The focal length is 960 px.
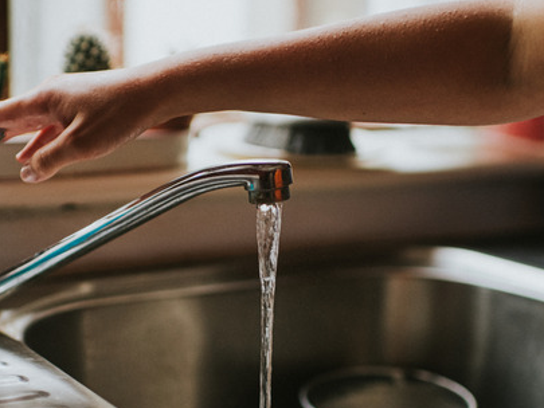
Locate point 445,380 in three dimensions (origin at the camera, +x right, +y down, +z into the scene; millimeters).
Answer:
(222, 226, 1238)

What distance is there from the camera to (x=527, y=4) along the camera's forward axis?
753mm

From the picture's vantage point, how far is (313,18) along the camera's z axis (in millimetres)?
1620

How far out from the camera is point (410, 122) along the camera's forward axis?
2.70 feet

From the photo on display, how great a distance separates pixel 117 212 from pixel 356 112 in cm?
22

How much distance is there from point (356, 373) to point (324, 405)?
0.11m

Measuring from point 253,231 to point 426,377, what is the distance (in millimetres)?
294

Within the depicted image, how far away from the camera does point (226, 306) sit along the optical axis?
3.73 ft

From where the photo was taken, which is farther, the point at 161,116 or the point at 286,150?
the point at 286,150

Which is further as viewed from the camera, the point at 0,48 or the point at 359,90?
the point at 0,48

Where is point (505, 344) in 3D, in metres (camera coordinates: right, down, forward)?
(0.29, 0.17, 1.19)

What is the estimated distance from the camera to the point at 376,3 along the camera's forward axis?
1692 millimetres

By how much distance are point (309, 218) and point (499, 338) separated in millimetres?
281

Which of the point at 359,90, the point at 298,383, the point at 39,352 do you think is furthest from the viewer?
the point at 298,383

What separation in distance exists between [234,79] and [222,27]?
77 cm

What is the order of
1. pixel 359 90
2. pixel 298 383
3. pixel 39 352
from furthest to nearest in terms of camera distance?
pixel 298 383 → pixel 39 352 → pixel 359 90

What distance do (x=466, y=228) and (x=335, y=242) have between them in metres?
0.22

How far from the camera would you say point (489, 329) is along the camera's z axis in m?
1.21

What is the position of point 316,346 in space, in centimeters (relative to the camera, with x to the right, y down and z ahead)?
(6, 18, 122)

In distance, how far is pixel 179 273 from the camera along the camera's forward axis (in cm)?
112

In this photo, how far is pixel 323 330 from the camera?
1.22m

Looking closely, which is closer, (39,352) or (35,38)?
(39,352)

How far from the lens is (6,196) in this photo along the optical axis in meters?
1.04
